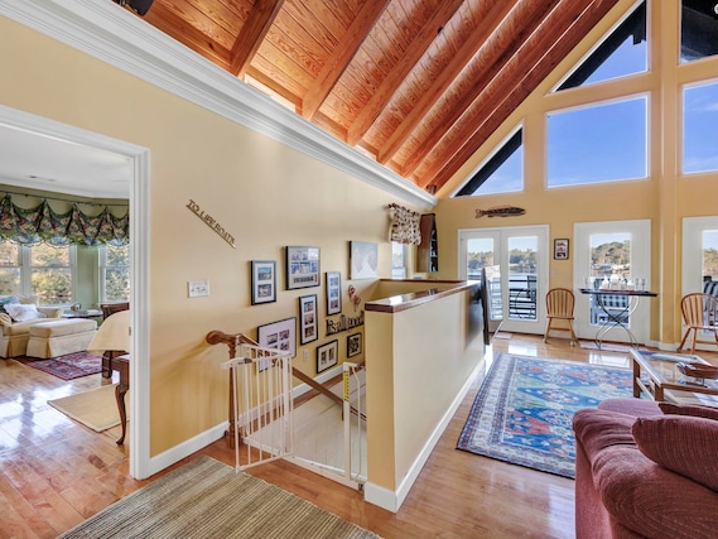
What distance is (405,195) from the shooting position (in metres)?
6.07

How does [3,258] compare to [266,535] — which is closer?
[266,535]

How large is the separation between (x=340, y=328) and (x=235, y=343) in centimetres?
193

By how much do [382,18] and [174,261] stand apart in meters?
3.01

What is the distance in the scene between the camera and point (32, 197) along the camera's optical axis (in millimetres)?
5503

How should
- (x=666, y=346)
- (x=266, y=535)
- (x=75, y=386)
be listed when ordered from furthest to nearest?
(x=666, y=346) > (x=75, y=386) > (x=266, y=535)

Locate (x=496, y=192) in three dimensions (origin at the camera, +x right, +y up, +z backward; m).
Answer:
(2.67, 1.51, -6.66)

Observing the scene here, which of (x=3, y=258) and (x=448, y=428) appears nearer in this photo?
(x=448, y=428)

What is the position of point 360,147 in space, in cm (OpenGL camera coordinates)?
(1, 177, -485)

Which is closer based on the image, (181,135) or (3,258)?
(181,135)

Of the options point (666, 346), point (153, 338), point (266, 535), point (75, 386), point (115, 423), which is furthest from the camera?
point (666, 346)

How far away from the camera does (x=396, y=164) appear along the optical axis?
580 cm

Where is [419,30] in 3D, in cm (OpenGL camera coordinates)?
(63, 251, -356)

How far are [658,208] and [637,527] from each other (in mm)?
6219

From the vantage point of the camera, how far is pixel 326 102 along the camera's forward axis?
3936 mm

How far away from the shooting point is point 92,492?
6.44 ft

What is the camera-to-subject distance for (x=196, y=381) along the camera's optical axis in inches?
96.3

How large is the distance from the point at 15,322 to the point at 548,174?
354 inches

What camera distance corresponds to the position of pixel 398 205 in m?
5.74

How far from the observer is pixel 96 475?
6.97ft

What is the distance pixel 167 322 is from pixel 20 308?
4827mm

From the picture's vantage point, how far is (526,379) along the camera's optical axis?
400 centimetres

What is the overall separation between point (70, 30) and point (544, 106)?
22.2 feet
